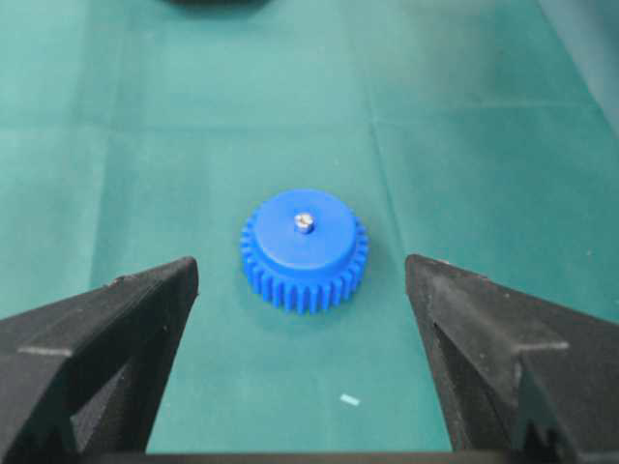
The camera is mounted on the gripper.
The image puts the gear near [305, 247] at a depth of 421 millimetres.
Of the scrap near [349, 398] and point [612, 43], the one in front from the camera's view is the scrap near [349, 398].
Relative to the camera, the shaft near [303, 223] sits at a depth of 429 millimetres.
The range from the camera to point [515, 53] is 624 millimetres.
